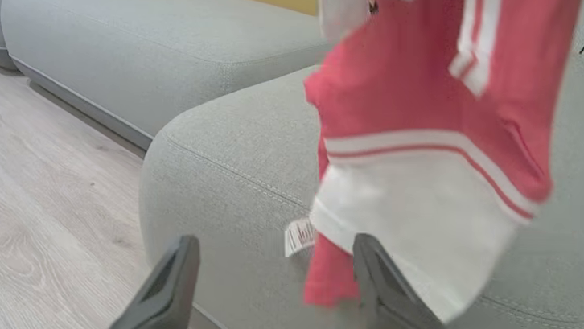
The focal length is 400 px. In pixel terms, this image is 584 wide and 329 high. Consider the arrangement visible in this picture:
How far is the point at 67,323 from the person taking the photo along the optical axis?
61.7cm

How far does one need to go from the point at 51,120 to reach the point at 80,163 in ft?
1.056

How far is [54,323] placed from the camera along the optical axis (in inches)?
24.19

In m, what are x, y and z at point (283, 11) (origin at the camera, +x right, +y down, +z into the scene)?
(-0.025, -0.434, 1.156)

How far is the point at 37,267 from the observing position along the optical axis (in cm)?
71.5

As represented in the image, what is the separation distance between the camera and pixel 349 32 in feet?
0.704

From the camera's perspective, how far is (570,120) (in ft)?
1.945

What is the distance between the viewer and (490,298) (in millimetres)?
315

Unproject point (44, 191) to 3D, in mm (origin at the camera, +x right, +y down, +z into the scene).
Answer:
(-593, 62, 922)

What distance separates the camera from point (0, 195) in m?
0.895

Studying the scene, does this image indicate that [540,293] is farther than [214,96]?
No

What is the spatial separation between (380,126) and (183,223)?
332 millimetres

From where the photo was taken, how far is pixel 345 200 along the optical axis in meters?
0.245

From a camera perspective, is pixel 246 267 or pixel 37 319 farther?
pixel 37 319

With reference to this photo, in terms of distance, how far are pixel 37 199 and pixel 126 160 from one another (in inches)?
9.68

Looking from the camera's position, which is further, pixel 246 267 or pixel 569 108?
pixel 569 108

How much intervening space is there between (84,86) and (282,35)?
0.599 metres

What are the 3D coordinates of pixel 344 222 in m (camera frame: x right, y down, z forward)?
(0.033, 0.036, 0.247)

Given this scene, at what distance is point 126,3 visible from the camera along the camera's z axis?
1086 millimetres

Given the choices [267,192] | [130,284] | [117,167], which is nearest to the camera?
[267,192]

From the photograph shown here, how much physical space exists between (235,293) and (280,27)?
72.7 cm

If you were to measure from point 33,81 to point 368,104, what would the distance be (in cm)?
153.2

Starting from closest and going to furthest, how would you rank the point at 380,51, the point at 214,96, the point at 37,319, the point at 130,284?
the point at 380,51
the point at 37,319
the point at 130,284
the point at 214,96
